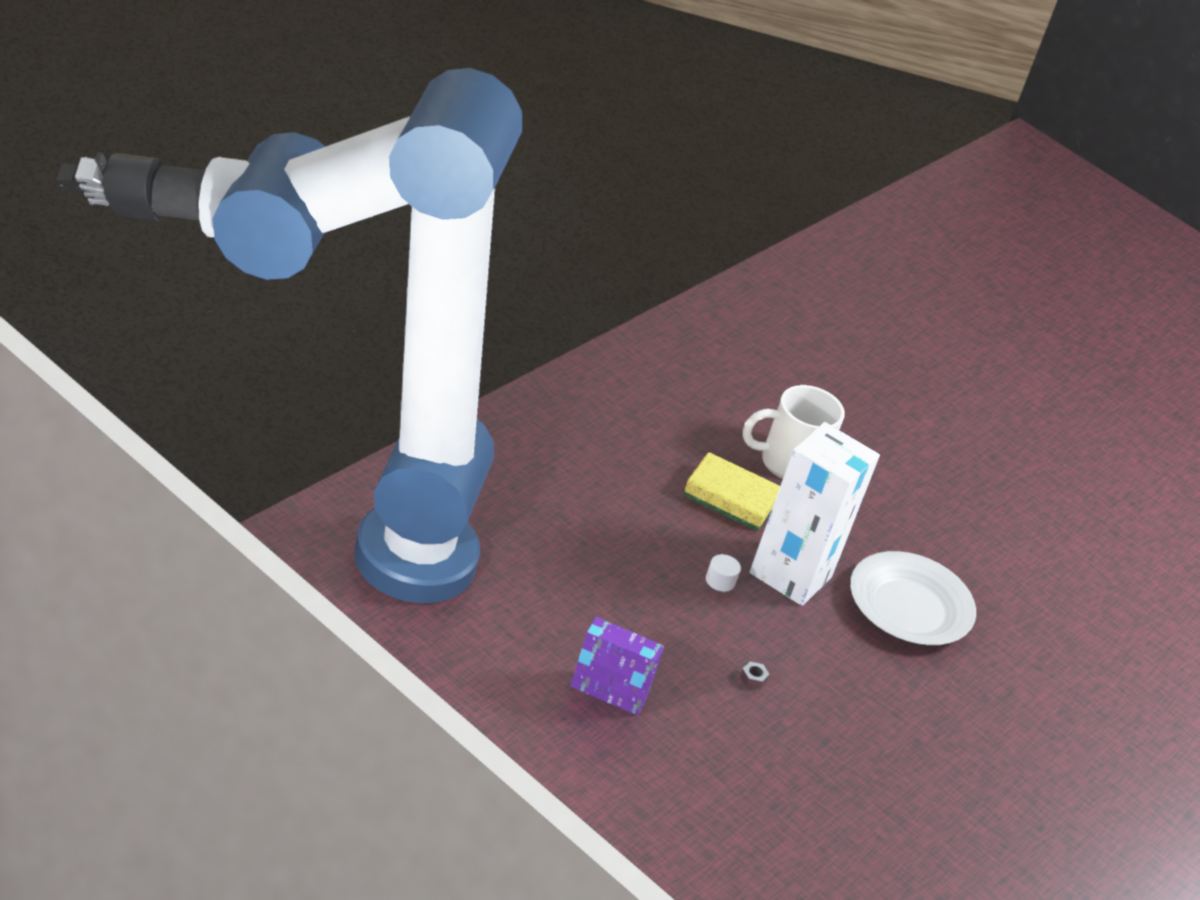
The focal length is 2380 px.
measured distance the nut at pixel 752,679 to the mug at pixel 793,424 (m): 0.37
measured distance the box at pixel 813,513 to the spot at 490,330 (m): 1.83
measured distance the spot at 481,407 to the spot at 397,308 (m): 1.57
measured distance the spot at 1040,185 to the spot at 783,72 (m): 1.89
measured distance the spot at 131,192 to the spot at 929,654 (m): 1.01
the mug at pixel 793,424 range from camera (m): 2.79
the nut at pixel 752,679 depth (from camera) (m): 2.56
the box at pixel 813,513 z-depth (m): 2.61
